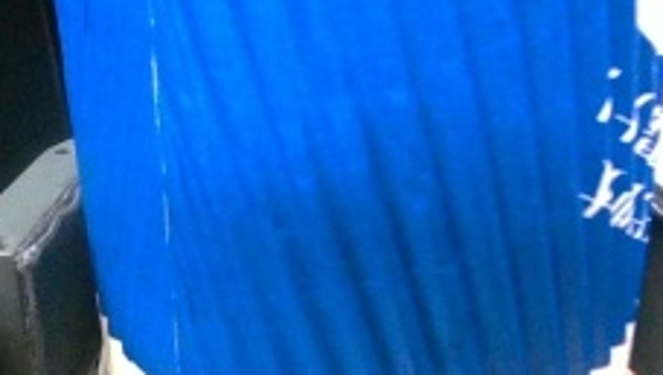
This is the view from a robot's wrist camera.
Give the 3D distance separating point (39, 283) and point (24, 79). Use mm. about 1134 millimeters
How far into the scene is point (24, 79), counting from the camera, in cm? about 106.2 centimeters
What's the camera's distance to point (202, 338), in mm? about 59 millimeters
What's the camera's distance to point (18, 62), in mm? about 1049 millimeters
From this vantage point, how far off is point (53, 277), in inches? about 2.7 inches
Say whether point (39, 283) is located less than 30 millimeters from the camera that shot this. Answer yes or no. no
